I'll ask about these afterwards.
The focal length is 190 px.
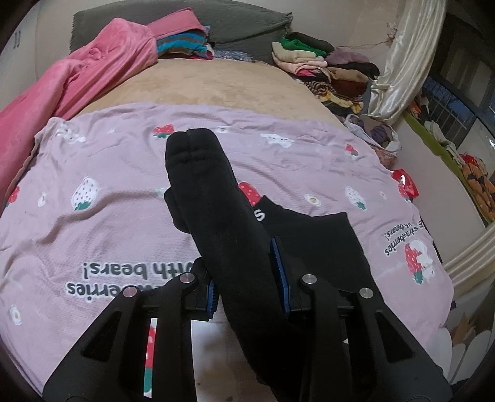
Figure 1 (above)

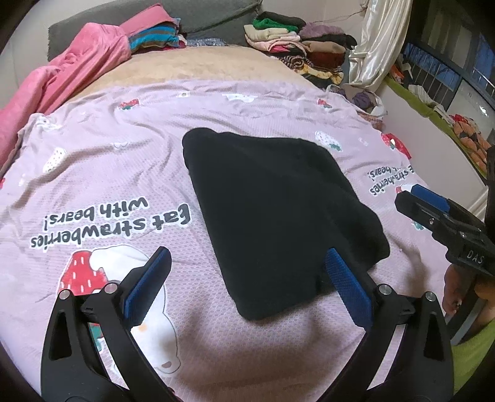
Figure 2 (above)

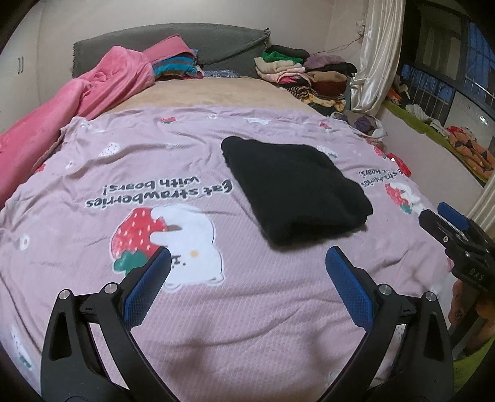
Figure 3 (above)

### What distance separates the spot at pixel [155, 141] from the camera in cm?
40.4

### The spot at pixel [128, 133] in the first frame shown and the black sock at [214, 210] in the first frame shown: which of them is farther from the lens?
spot at pixel [128, 133] in the first frame shown

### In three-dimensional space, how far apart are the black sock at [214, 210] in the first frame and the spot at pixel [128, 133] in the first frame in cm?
38.7

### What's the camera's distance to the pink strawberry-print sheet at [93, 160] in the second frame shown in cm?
23.1

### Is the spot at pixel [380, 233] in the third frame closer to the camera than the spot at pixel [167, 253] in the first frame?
no

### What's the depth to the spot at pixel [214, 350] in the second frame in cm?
13.1

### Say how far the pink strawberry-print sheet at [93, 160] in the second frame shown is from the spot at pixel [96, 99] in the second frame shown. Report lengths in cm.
33.2

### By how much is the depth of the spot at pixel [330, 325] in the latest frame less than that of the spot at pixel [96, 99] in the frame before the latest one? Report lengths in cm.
20.6

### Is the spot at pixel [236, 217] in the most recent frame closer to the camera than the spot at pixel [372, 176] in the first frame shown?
yes

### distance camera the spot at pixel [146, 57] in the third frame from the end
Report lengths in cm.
76.1

